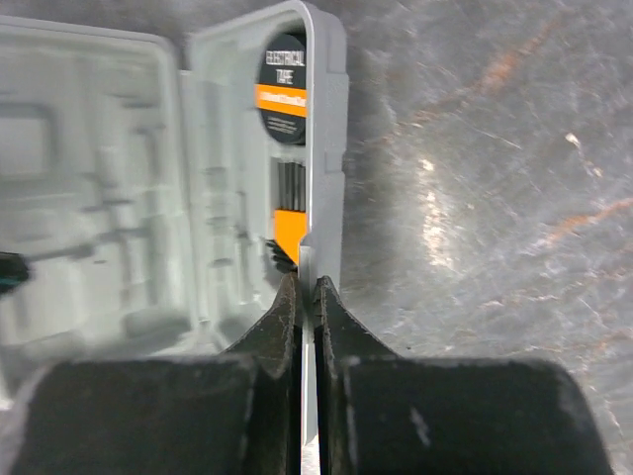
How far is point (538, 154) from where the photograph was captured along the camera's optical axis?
22.0 cm

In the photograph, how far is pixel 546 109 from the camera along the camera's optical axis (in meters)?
0.212

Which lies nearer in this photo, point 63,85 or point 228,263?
point 63,85

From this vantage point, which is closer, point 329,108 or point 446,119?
point 329,108

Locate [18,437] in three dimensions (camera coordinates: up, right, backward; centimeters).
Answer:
(-1.6, -2.4, -3.1)

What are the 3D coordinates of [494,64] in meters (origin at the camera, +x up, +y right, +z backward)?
(0.095, 0.097, -0.209)

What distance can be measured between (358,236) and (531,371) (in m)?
0.217

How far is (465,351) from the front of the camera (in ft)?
0.872

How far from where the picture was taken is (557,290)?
0.798 feet

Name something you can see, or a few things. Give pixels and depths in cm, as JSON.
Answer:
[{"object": "orange holder", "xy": [287, 230], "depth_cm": 17.9}]

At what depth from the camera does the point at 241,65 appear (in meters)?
0.205

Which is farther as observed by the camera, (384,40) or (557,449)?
(384,40)

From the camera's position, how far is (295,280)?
0.138 m

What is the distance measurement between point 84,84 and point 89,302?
0.414 ft

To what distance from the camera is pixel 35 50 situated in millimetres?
196

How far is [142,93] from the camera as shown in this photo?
0.225m

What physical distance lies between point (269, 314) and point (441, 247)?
16.9 cm

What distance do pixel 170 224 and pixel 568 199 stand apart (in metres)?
0.244
